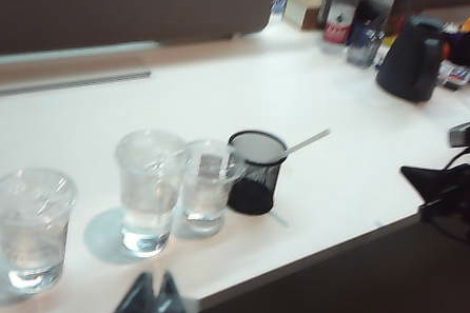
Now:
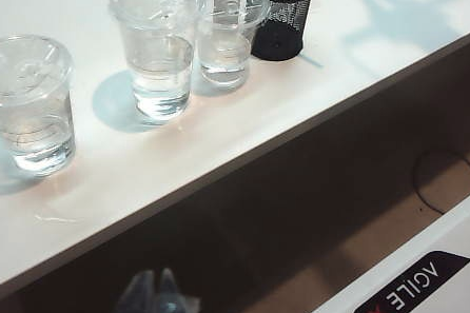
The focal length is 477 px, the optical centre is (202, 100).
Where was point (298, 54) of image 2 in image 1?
[269, 211]
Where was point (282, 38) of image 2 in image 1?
[256, 196]
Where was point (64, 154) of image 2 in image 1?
[52, 277]
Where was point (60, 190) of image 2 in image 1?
[43, 308]
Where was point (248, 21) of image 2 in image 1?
[226, 177]
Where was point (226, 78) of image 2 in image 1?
[203, 225]
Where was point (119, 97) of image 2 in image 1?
[108, 231]
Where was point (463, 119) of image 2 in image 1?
[441, 299]
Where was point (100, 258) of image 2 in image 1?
out of view
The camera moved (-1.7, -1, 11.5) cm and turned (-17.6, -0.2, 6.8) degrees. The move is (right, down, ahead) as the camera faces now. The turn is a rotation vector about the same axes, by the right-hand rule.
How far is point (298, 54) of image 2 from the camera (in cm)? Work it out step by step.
In image 1: (269, 211)
Lens distortion: small
Without the rotation = (269, 211) rotated by (17.6, 0.2, -6.8) degrees = (273, 54)
Parallax in x = 273 − 298 = -25 px
Pixels from centre = 273 − 202 = 71 px
Depth = (focal length × move right − pixels from centre × move ahead) ÷ parallax = (477 × (-1.7) − 71 × 11.5) ÷ (-25) = (-810.9 − 816.5) ÷ (-25) = -1627.4 ÷ (-25) = 65.1 cm
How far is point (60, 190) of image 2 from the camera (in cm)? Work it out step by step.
In image 1: (43, 308)
Lens distortion: small
Without the rotation = (43, 308) rotated by (17.6, 0.2, -6.8) degrees = (73, 165)
Parallax in y = 165 − 190 = -25 px
Pixels from centre = 165 − 100 = 65 px
Depth = (focal length × move down − pixels from centre × move ahead) ÷ parallax = (477 × (-1) − 65 × 11.5) ÷ (-25) = (-477 − 747.5) ÷ (-25) = -1224.5 ÷ (-25) = 49.0 cm
